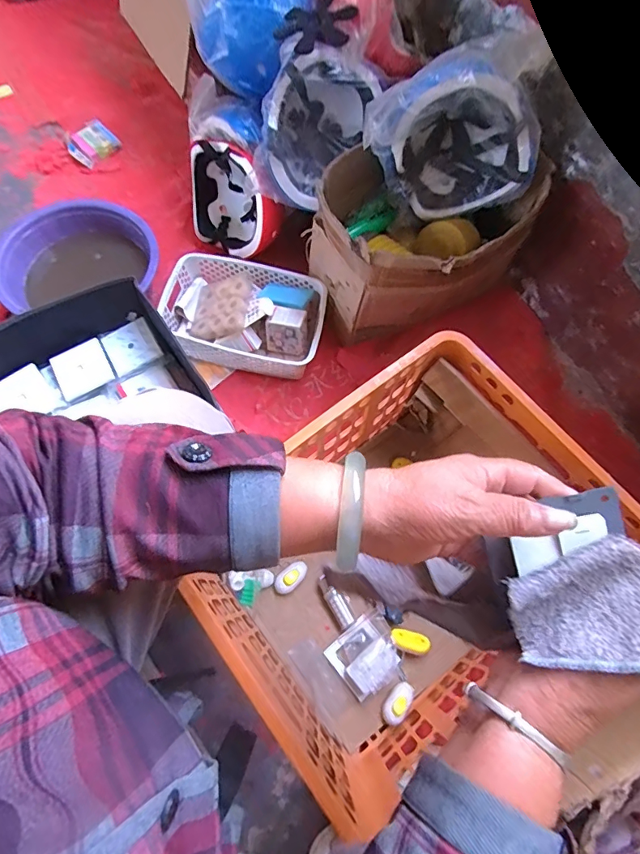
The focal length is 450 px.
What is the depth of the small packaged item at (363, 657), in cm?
68.3
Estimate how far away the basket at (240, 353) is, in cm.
87.0
